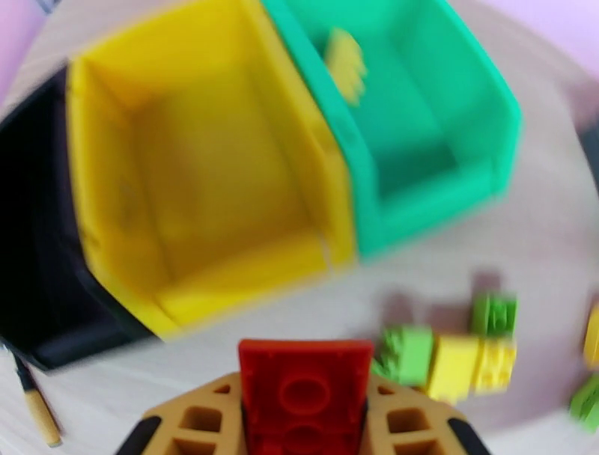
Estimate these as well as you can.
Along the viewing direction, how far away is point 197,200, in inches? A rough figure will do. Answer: 8 inches.
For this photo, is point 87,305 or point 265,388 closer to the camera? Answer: Point 265,388.
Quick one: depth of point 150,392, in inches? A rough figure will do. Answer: 7 inches.
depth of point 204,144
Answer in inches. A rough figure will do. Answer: 8 inches.
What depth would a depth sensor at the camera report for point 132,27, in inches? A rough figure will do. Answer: 5 inches.
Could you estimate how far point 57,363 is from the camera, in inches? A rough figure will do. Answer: 6 inches.
